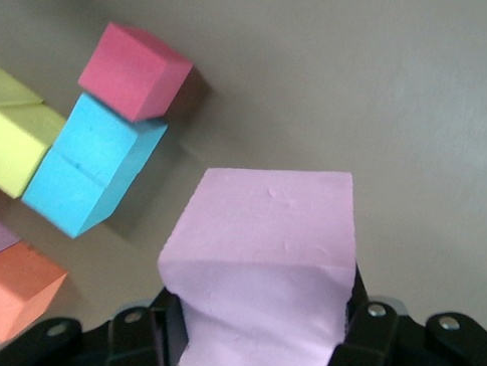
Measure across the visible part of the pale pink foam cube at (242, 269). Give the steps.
Actual size ≈ 6.0 cm
Endpoints: (160, 269), (354, 269)
Size in the image = 354 - 160 = 194 px
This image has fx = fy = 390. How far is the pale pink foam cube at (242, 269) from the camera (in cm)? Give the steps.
Depth = focal length · actual size / size in the image = 390 · 6.0 / 194 = 12.1 cm
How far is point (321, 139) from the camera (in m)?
0.37
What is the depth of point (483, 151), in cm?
35.8
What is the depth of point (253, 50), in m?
0.37
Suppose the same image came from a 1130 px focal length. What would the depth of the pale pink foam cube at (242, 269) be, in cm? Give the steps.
Depth = focal length · actual size / size in the image = 1130 · 6.0 / 194 = 34.9 cm
